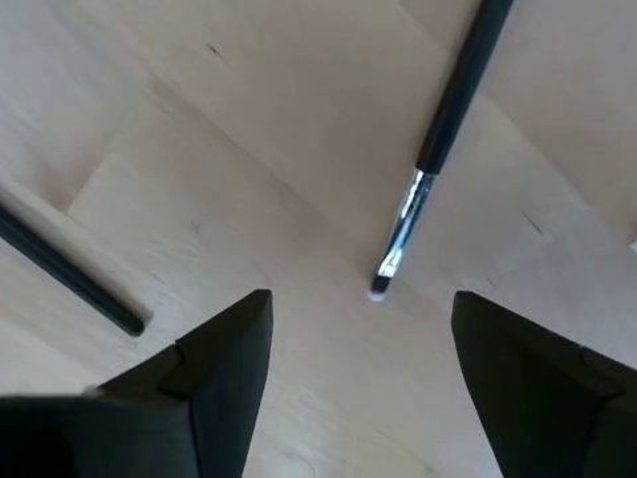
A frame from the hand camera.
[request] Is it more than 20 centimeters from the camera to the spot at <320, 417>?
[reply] no
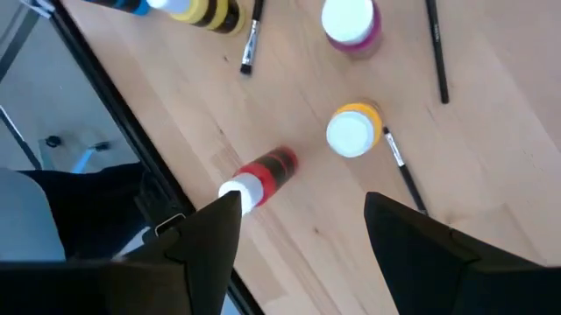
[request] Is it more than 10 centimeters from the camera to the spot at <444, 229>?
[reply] no
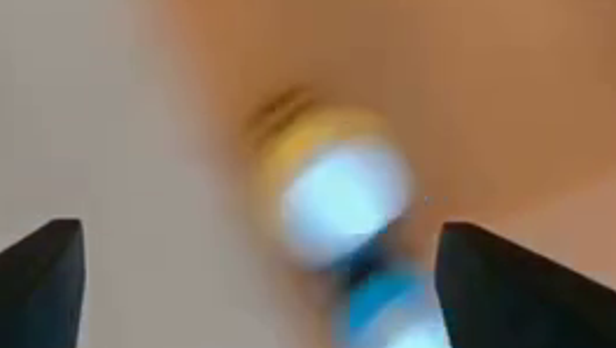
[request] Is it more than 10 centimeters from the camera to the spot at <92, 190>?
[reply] yes
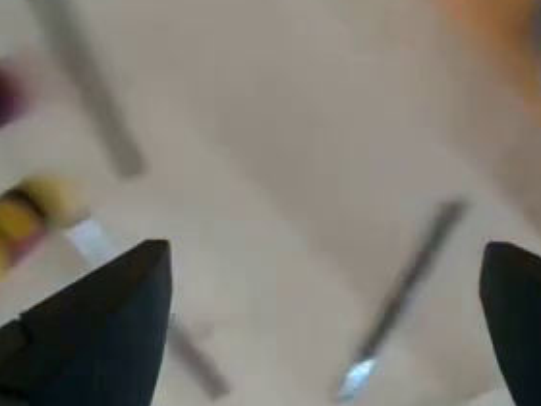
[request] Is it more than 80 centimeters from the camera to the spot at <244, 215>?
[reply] no
